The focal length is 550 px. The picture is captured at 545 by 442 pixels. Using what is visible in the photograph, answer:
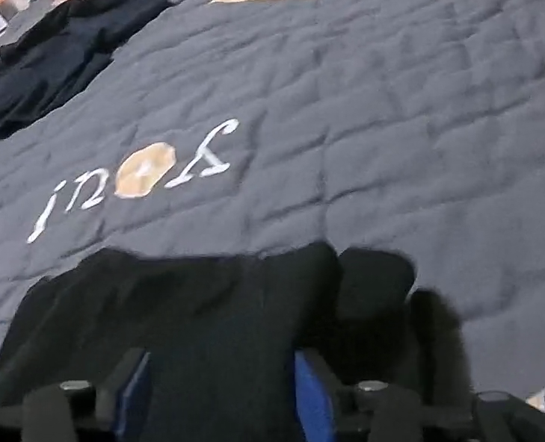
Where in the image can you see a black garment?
(200,318)

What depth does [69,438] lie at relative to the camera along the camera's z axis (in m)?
0.075

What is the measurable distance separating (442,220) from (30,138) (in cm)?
53.1

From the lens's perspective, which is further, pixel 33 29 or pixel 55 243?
pixel 33 29

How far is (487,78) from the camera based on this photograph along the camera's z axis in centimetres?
35.1

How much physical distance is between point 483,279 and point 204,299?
0.434 feet

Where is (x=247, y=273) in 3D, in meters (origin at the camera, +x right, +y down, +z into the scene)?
(-0.011, 0.024, 0.250)

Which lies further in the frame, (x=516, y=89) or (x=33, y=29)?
(x=33, y=29)

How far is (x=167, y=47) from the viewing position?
66.7 cm

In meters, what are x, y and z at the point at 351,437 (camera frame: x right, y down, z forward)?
(0.014, 0.037, 0.091)

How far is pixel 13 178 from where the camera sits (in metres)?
0.574

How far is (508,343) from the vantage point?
8.82 inches

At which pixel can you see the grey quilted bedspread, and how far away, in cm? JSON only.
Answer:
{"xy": [454, 87], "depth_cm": 36.1}

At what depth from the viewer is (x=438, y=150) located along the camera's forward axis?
32.6cm

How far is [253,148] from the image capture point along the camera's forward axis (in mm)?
417

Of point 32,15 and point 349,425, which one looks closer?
point 349,425

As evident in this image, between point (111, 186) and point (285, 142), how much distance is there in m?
0.164

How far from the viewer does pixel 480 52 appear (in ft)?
1.235

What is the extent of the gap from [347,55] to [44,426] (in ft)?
1.406
